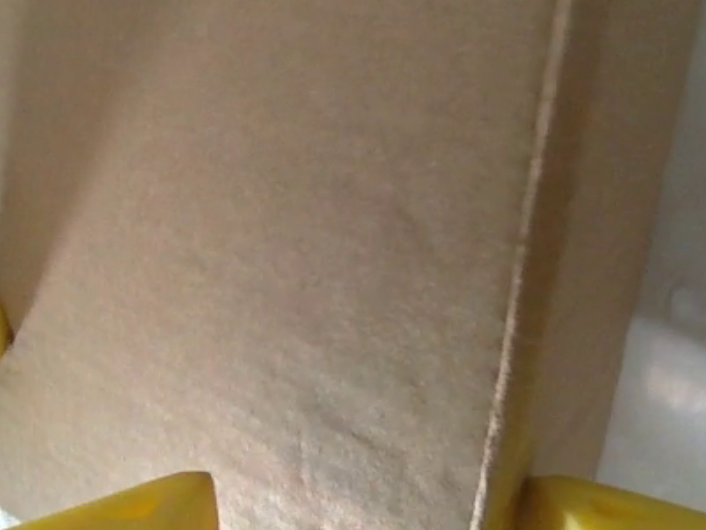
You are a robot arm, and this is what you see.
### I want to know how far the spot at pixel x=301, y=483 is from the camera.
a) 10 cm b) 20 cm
a

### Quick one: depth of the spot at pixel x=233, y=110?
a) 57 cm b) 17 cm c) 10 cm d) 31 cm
c

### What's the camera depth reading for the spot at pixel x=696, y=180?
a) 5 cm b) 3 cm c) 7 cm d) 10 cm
d

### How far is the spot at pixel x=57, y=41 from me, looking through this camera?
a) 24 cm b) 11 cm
b

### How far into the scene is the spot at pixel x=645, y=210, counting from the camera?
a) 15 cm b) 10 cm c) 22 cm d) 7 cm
b

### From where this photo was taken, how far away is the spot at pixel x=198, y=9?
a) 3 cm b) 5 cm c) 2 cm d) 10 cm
d

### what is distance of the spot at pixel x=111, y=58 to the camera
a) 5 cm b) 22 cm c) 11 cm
c

